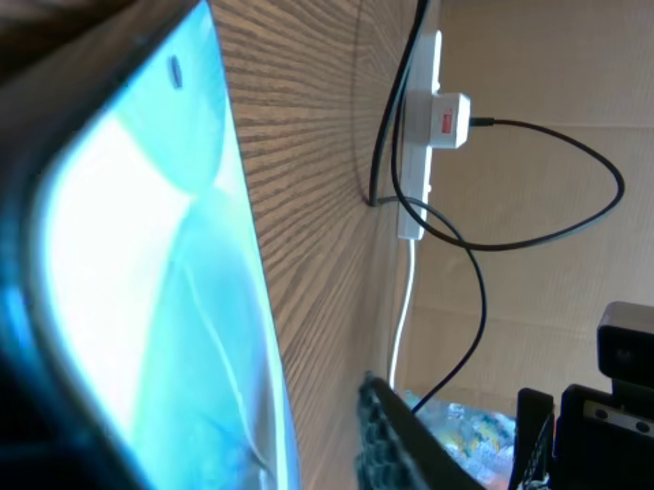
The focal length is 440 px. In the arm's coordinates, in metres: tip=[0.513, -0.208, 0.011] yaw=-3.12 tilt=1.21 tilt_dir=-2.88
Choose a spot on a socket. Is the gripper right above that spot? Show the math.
Socket: at (420, 172)
Where the gripper would land: (193, 383)
Offset right in the image ≈ 0.386 m
Offset up in the image ≈ 0.028 m
Image right, in the arm's axes = (cos(yaw), sin(yaw)) = (cos(-3.12), sin(-3.12)) = (-1.000, -0.022)
Image up, in the arm's axes = (-sin(yaw), cos(yaw)) = (0.022, -1.000)
Move = offset right × image right + offset up × image up = 0.386 × (-1.000, -0.022) + 0.028 × (0.022, -1.000) = (-0.385, -0.036) m
New position = tip + move = (0.513, -0.208) + (-0.385, -0.036) = (0.128, -0.244) m
Distance to move = √((-0.385)² + (-0.036)²) = 0.387 m
Lined up (within 0.02 m)? 0.387 ≥ 0.02, so no
